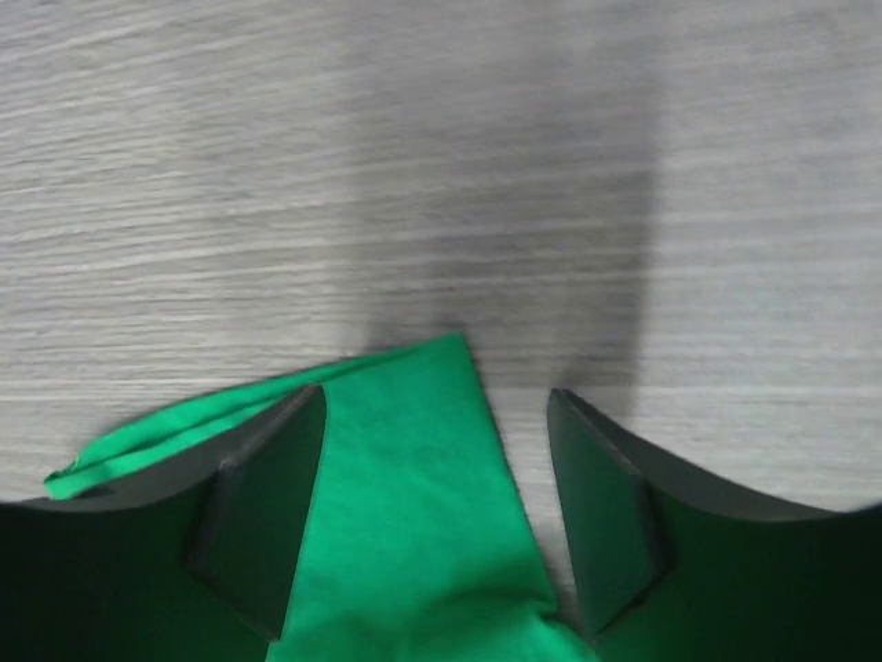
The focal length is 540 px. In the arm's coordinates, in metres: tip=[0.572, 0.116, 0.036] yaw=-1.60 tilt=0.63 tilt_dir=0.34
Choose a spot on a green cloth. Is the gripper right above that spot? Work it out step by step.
Green cloth: pixel (421, 568)
Going straight down, the gripper lands at: (443, 380)
Offset right in the image ≈ -0.008 m
Offset up in the image ≈ -0.070 m
Image right, in the arm's axes = (cos(yaw), sin(yaw)) = (cos(-1.60), sin(-1.60)) = (-0.029, -1.000)
Image up, in the arm's axes = (-sin(yaw), cos(yaw)) = (1.000, -0.029)
Move = offset right · image right + offset up · image up = -0.008 · (-0.029, -1.000) + (-0.070) · (1.000, -0.029) = (-0.070, 0.010) m
New position = tip + move = (0.572, 0.116) + (-0.070, 0.010) = (0.502, 0.126) m
Distance to move = √((-0.070)² + 0.010²) = 0.071 m
Lined up (within 0.02 m)? 0.071 ≥ 0.02, so no
